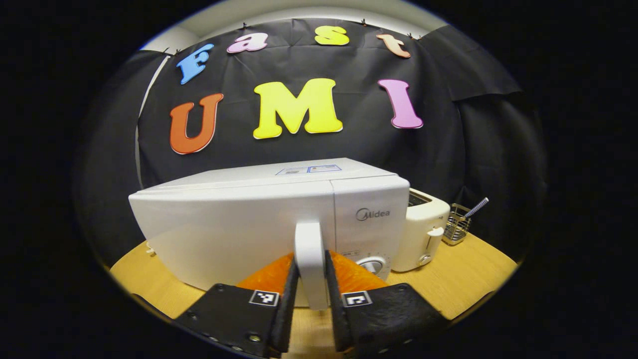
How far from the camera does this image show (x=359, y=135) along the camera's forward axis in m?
0.610

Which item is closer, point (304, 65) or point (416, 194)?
point (416, 194)

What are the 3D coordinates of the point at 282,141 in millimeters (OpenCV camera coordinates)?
(-141, -182, 602)

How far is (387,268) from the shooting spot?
0.165 meters

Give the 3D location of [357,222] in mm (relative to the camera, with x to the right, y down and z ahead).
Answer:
(37, 43, 142)

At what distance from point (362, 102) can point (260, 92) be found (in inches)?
17.59

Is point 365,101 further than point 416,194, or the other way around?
point 365,101

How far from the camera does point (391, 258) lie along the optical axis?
0.160 meters

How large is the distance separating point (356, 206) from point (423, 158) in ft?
2.264

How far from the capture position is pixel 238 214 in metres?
0.131

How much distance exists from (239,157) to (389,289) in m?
0.655

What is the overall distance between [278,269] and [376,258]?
0.372 feet

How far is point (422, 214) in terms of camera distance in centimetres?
23.1

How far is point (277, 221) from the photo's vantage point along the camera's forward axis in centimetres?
13.5

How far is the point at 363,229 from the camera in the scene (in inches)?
5.68

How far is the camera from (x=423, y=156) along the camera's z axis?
626 mm

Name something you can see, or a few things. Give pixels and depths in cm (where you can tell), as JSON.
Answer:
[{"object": "upright door handle", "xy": [308, 244], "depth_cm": 11.5}, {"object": "white toaster", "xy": [424, 229], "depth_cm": 22.5}, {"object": "white microwave", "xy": [239, 224], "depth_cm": 13.4}, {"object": "wooden table", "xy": [473, 269]}, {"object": "wire holder", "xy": [455, 229]}]
